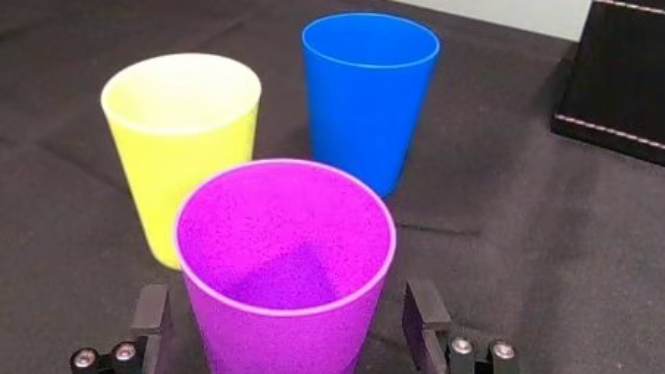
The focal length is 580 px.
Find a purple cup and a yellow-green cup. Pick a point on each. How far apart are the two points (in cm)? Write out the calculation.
Purple cup: at (282, 282), depth ≈ 21.3 cm
Yellow-green cup: at (182, 144), depth ≈ 20.9 cm
Offset in the image plane ≈ 6.3 cm
Depth offset = 21.3 − 20.9 = 0.4 cm
Total distance = √(offset in the image plane² + depth offset²) = √(6.3² + 0.4²) = 6.3 cm
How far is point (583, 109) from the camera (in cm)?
33.1
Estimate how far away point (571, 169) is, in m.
0.32
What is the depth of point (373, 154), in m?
0.28
